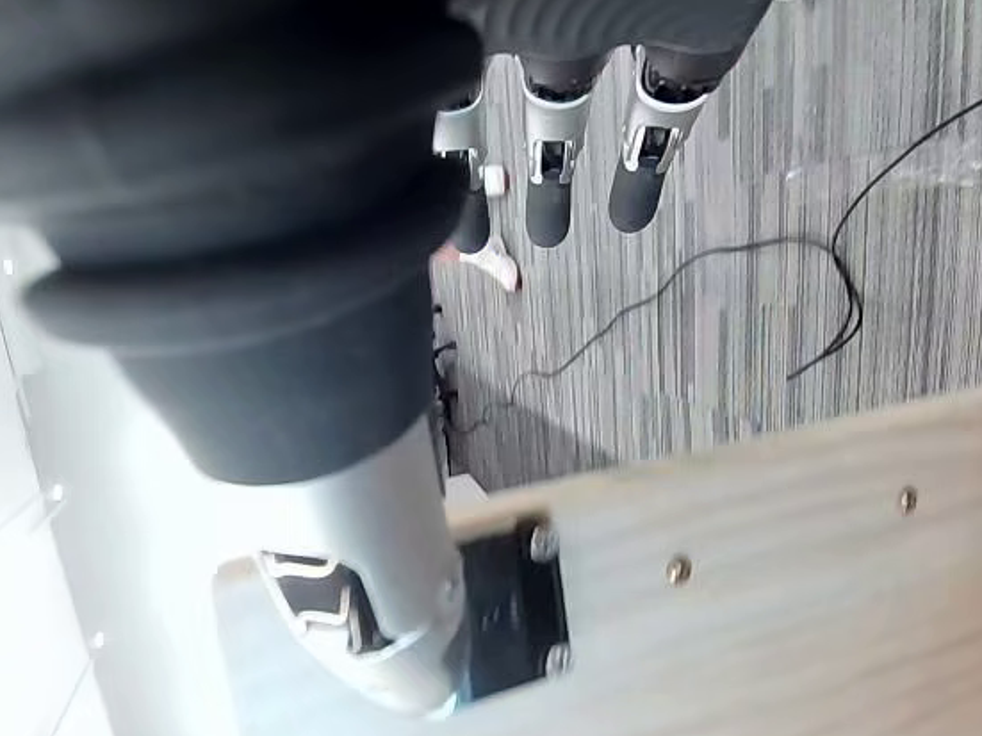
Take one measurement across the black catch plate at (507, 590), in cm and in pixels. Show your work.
True size ≈ 4.3 cm
Edge pixels: (500, 529), (518, 686)
Apparent size = √((518 − 500)² + (686 − 529)²) = 158 px
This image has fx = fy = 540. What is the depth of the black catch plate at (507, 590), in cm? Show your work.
Distance = focal length × true size ÷ apparent size = 540 × 4.3 ÷ 158 = 14.7 cm
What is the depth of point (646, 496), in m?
0.154
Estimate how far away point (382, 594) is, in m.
0.083
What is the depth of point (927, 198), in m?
0.715
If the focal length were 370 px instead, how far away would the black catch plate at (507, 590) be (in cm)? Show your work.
Distance = focal length × true size ÷ apparent size = 370 × 4.3 ÷ 158 = 10.1 cm
